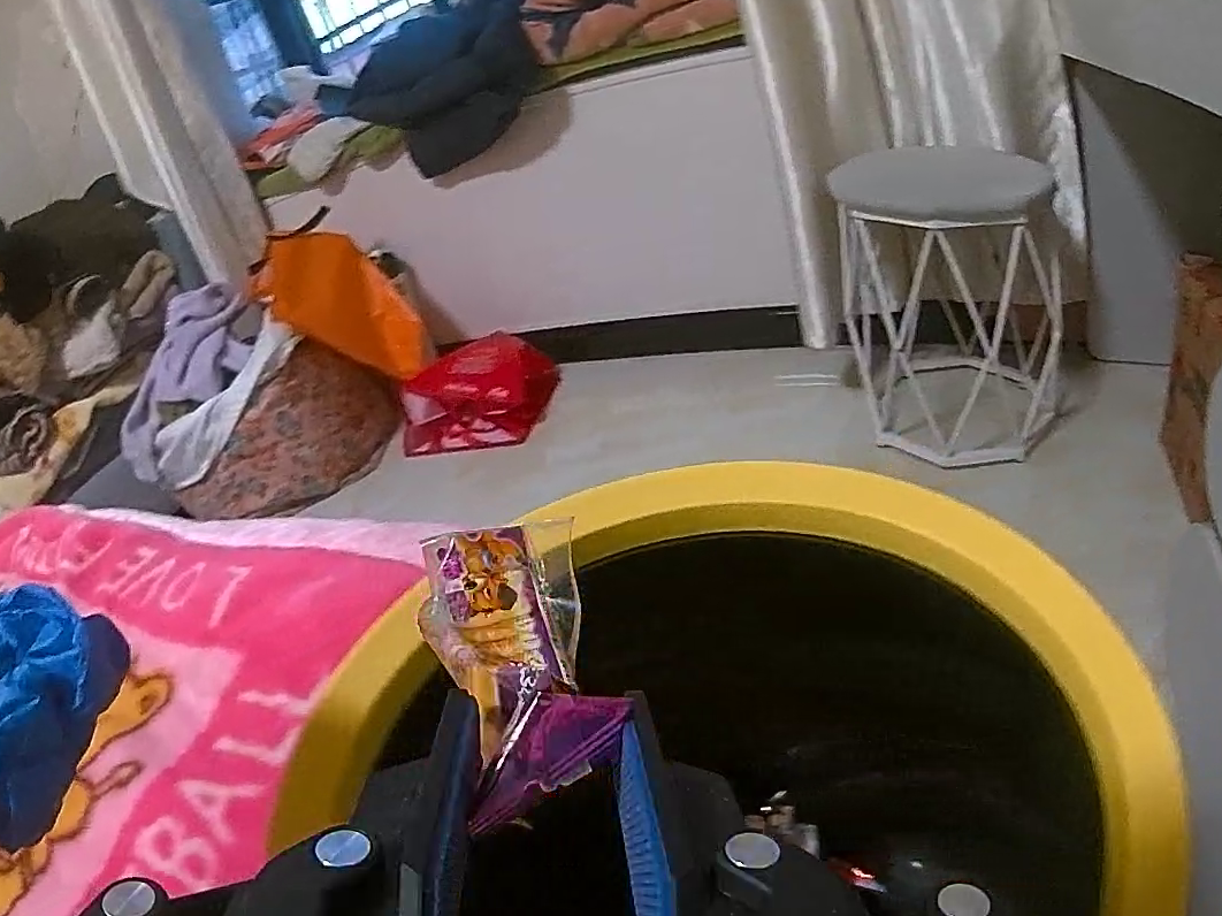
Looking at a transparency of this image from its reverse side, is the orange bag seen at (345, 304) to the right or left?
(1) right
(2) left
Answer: 1
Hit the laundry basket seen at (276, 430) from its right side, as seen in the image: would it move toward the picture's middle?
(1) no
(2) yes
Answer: 1
